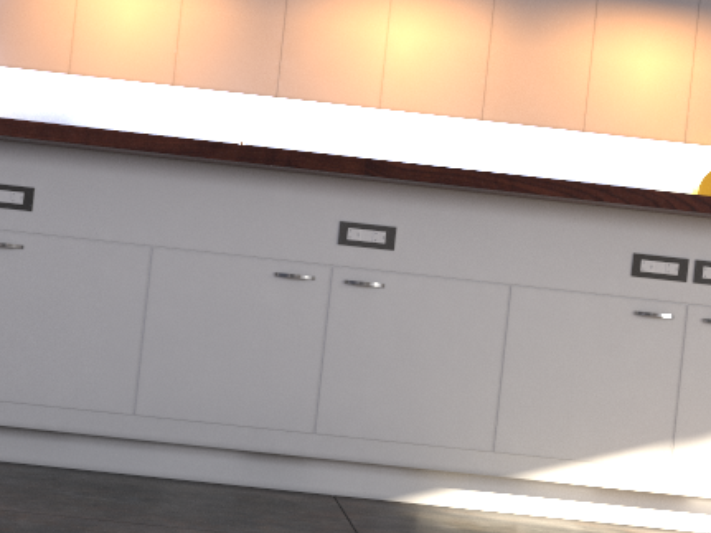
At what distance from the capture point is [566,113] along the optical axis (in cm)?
698

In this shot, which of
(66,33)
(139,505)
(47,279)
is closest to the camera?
(139,505)

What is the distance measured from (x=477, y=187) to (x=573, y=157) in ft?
10.5

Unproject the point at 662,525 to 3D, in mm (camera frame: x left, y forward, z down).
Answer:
(-896, 4295, 758)

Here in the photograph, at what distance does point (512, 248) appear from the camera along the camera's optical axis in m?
4.23

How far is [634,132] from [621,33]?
0.47 metres

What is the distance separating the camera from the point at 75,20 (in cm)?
679

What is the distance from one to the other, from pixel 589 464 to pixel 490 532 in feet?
1.93

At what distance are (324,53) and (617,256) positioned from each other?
2945 millimetres

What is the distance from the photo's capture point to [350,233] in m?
4.19

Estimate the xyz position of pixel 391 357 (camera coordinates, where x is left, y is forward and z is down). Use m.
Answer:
(-0.10, 4.19, 0.26)

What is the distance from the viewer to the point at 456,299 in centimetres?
421

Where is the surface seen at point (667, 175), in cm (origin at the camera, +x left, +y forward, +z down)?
(-152, 725, -44)

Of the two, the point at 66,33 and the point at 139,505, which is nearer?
the point at 139,505

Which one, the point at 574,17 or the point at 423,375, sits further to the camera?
the point at 574,17

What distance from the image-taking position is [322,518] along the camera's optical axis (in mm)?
3640

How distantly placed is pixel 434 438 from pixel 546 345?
418 mm

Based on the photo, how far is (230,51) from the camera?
269 inches

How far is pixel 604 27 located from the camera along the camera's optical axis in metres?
7.01

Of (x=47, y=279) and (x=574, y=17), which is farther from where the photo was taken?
(x=574, y=17)

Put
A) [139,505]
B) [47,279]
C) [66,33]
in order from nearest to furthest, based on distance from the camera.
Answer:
[139,505] < [47,279] < [66,33]

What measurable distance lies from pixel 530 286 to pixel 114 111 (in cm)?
335

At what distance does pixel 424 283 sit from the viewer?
4202 mm
